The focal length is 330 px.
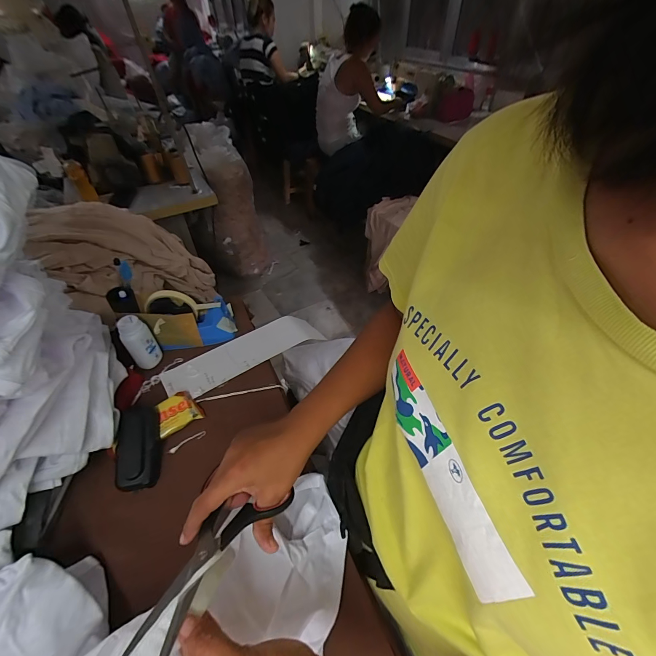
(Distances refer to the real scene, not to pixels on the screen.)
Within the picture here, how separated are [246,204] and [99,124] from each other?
0.672 metres

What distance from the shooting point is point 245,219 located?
1.750m

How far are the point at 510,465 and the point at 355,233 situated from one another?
208.6 cm

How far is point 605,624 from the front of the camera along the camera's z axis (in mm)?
130

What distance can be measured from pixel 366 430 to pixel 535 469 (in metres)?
0.244

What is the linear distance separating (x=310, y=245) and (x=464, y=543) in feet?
7.101

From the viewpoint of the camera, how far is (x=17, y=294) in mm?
313

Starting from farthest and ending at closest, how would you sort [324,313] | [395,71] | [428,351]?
1. [395,71]
2. [324,313]
3. [428,351]

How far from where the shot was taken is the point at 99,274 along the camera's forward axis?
61.9 centimetres

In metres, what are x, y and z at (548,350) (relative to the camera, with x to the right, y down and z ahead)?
(0.110, 0.011, 0.163)

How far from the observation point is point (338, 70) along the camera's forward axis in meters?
1.929

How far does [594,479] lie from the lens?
141 millimetres

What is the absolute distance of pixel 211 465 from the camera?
1.581ft

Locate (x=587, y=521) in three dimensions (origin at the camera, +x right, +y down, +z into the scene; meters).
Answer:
(0.110, 0.082, 0.139)

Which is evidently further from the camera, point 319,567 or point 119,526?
point 119,526

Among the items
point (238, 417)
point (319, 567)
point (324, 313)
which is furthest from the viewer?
point (324, 313)

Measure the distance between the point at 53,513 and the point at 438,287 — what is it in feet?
1.715

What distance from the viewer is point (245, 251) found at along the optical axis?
1.878 meters

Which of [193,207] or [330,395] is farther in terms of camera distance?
[193,207]

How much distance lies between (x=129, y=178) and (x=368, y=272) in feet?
3.981

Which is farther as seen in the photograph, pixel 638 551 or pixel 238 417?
pixel 238 417

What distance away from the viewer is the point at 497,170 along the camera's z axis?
211 millimetres

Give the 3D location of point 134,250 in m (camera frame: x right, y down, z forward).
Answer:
(-0.410, -0.164, 0.691)
